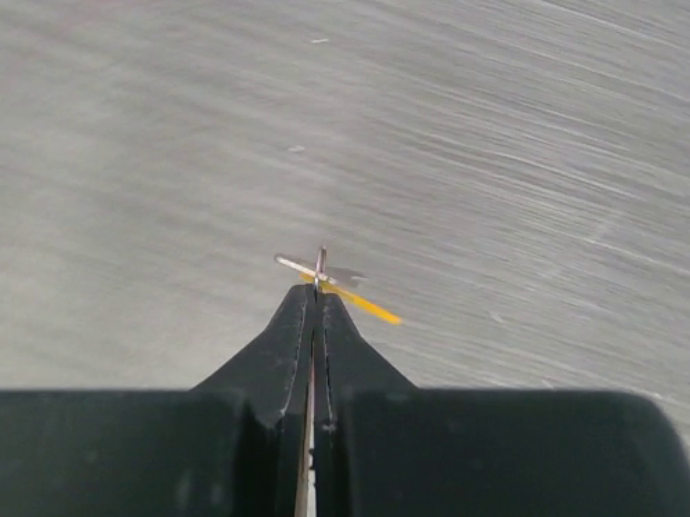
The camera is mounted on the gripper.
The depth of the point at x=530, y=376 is 298 mm.
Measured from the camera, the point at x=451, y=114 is 302 mm away.
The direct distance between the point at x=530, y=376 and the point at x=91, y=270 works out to 242 mm.
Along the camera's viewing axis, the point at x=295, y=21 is 298 mm out.
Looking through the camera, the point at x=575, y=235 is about 304 mm away.
